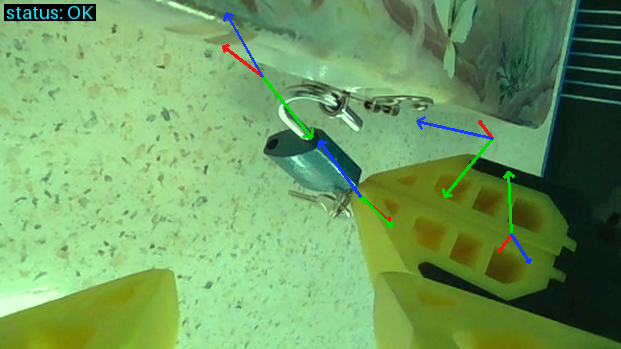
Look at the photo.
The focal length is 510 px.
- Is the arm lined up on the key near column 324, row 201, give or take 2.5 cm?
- no
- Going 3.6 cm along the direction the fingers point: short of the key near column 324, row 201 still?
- yes
